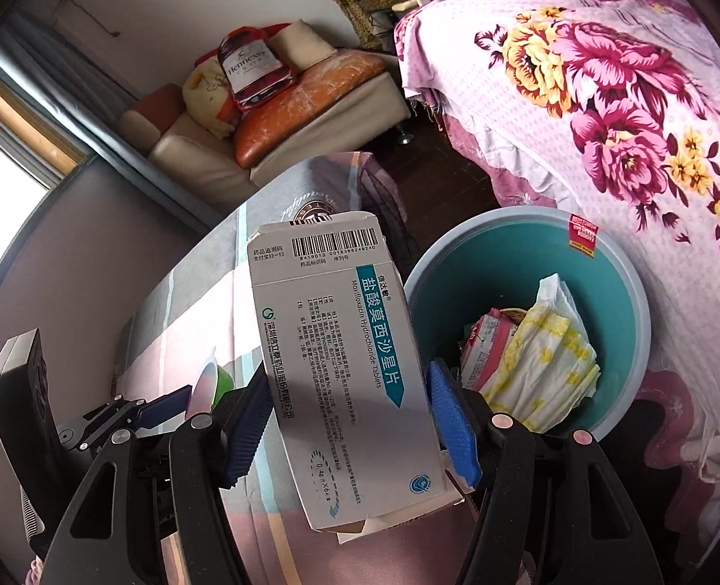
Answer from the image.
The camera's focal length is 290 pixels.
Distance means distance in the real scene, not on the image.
As the crow flies, the spot at <394, 131> to the spot at <141, 104> is 41.6 inches.
As the crow flies, the spot at <286, 290> to the spot at <276, 159> is 39.0 inches.
The 3D distance between the spot at <243, 456> and the spot at <202, 257> comes to 17.6 inches.
The distance from the camera to the spot at <372, 78> is 32.3 inches.
The spot at <286, 290> is at a depth of 4.6 inches.
Of the spot at <141, 104> and the spot at <202, 257>, the lower depth value goes to the spot at <202, 257>.
Relative to the camera, the spot at <394, 131> is deeper than the spot at <276, 159> by 5.9 inches.
